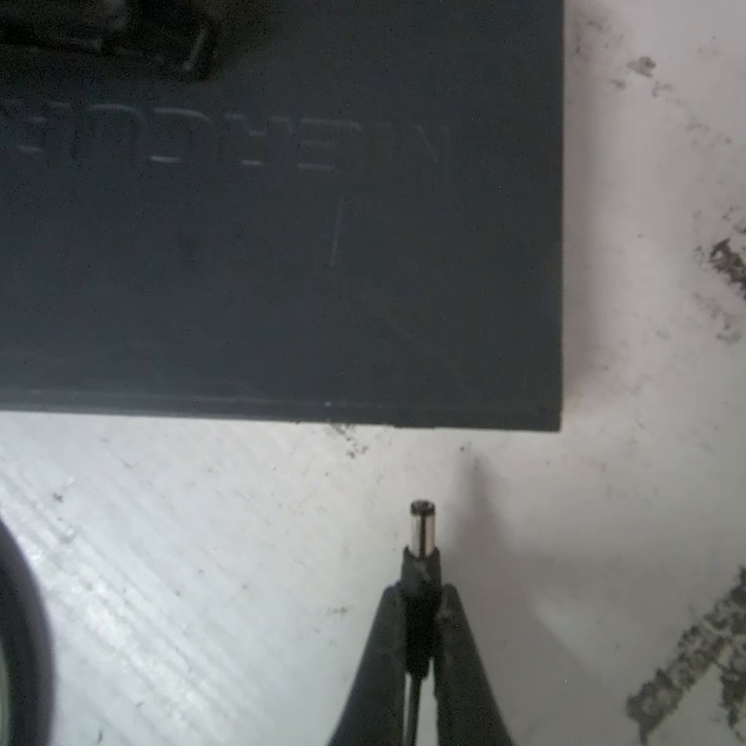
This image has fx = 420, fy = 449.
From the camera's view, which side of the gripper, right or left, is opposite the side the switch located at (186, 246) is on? Right.
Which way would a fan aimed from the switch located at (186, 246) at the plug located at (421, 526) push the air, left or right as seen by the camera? Right.
